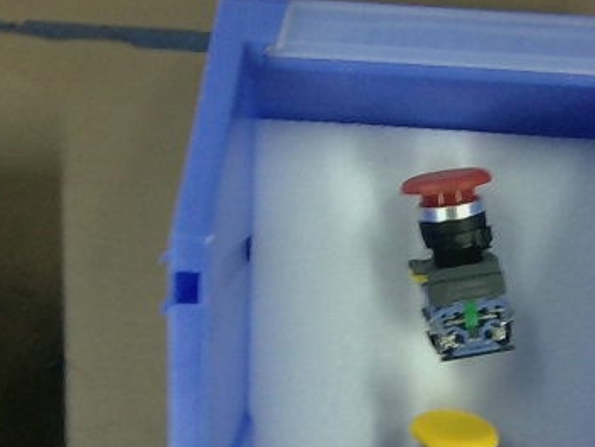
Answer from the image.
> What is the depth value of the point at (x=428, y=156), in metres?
0.346m
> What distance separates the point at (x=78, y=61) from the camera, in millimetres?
382mm
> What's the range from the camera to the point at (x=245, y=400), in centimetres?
35.4cm
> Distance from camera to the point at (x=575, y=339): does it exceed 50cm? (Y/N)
N
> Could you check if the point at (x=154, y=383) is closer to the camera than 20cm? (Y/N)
N
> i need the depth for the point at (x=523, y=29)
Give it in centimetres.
31.9cm
